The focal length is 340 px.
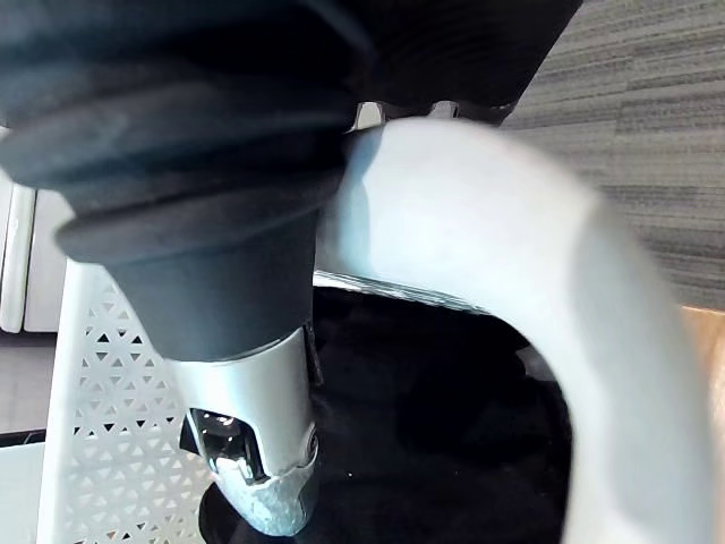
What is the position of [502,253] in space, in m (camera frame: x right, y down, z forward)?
(0.023, -0.005, 0.054)

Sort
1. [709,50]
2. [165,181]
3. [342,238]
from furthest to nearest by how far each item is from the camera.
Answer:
[709,50] > [342,238] > [165,181]

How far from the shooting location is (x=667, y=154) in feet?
1.572

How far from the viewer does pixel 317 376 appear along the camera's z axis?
75mm

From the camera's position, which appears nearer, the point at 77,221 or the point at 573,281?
the point at 77,221

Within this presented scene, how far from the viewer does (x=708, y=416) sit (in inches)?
3.16

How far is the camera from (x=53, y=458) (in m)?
0.152

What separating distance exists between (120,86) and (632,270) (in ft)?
0.355

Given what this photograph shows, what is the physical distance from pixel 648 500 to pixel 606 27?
0.735 metres

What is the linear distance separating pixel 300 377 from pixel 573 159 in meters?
0.650

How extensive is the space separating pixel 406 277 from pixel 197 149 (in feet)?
0.133

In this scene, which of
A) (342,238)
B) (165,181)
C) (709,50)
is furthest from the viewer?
(709,50)

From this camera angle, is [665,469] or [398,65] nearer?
[398,65]

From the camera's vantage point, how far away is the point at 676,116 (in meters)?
0.475

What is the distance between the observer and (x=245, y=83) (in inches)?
1.52

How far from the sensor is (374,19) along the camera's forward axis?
46 millimetres

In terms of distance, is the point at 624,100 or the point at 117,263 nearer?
the point at 117,263

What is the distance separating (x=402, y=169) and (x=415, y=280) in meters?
0.020

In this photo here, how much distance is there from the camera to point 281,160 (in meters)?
0.046

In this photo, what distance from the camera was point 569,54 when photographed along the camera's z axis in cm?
58.0

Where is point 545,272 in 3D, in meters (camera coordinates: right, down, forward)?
(0.036, -0.002, 0.066)

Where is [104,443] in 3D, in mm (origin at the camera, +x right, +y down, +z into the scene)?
(-127, 81, 175)

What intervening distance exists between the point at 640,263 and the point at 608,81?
63.2 cm
